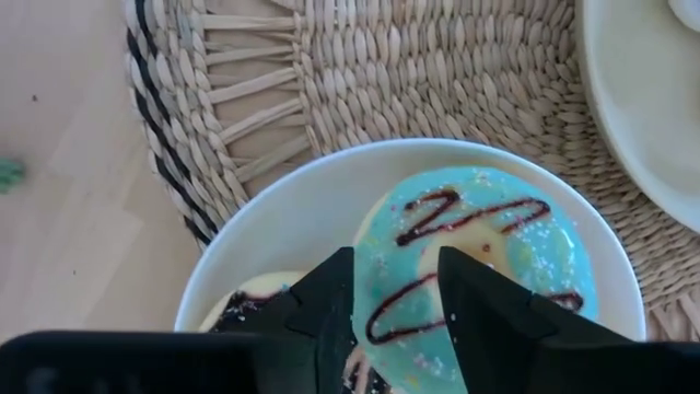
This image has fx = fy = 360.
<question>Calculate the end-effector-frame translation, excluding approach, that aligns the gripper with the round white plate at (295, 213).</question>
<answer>1.3 in left, 0.1 in up.</answer>
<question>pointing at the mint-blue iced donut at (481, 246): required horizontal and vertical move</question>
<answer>1.2 in right, 0.1 in up.</answer>
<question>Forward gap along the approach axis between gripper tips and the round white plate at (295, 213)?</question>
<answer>About 1.2 in.</answer>
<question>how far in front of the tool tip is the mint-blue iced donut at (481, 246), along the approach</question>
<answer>About 0.3 in.</answer>
